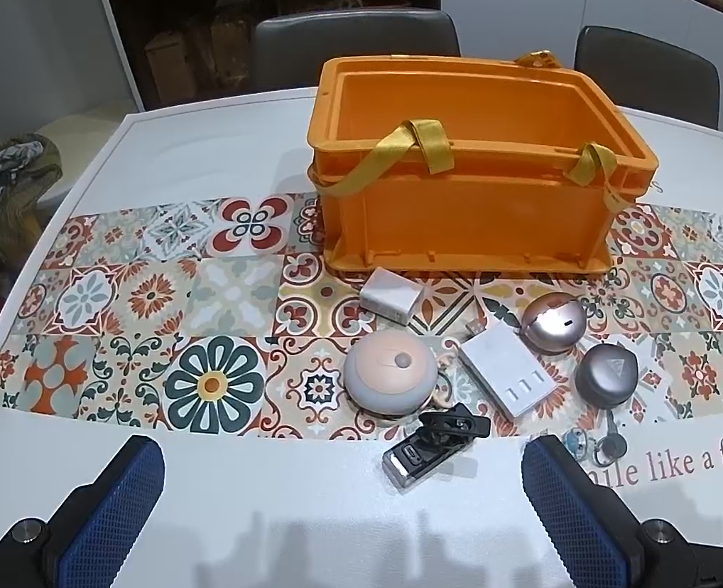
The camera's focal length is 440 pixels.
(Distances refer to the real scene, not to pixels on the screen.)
distance between the spot at column 61, row 392 and the spot at column 641, row 489	526mm
distance between the spot at column 662, row 94 and the spot at column 450, row 553	876mm
distance between the spot at column 586, row 437 and the spot at column 582, row 15	1088mm
which nearer the spot at column 450, row 553 vs the spot at column 582, row 15	the spot at column 450, row 553
the spot at column 259, row 86 camera depth	705mm
the spot at column 662, row 94 distance from viewpoint	646mm
closest between the spot at column 61, row 392 and the spot at column 641, row 489	the spot at column 641, row 489
the spot at column 586, row 437 observed depth	304mm
